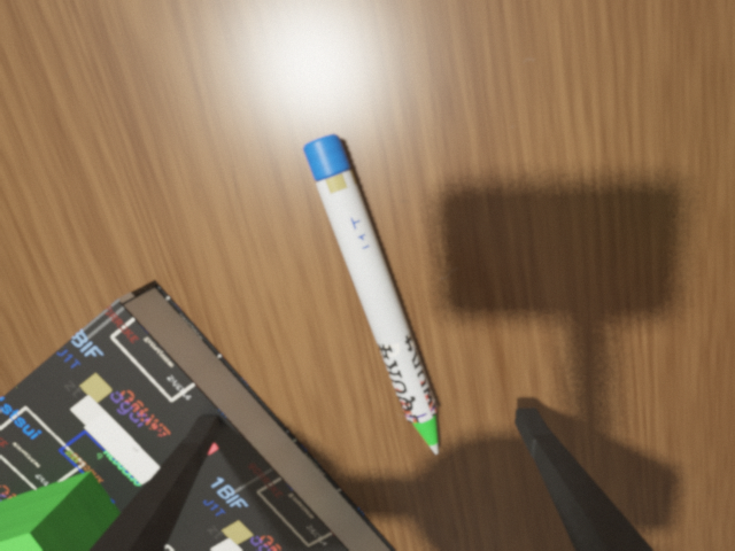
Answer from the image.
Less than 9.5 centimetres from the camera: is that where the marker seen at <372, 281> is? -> nope
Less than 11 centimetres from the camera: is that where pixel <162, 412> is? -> nope
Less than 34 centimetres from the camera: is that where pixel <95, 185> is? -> yep
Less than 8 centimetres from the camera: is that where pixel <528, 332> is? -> nope
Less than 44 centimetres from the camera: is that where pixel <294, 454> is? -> yep
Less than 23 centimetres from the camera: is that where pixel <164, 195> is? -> yep
